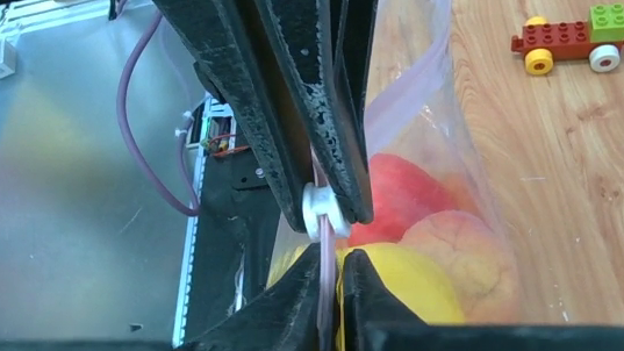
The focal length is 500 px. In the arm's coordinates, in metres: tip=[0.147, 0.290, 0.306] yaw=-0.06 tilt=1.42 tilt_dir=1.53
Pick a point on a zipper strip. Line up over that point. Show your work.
Zipper strip: pixel (325, 251)
Going straight down, the gripper lands at: (336, 257)
Error right in the image ≈ 0.003 m
Error up in the image ≈ -0.011 m
Image right, in the arm's axes = (cos(yaw), sin(yaw)) = (cos(-0.06), sin(-0.06)) = (0.998, -0.060)
Image up, in the arm's axes = (-sin(yaw), cos(yaw)) = (0.060, 0.998)
Move = error right × image right + error up × image up = 0.003 × (0.998, -0.060) + (-0.011) × (0.060, 0.998) = (0.002, -0.011) m
Target = tip + move = (0.147, 0.290) + (0.002, -0.011) = (0.149, 0.279) m
Length of the move = √(0.002² + (-0.011)²) = 0.011 m
Lined up to begin with (within 0.02 m)? 0.011 < 0.02, so yes
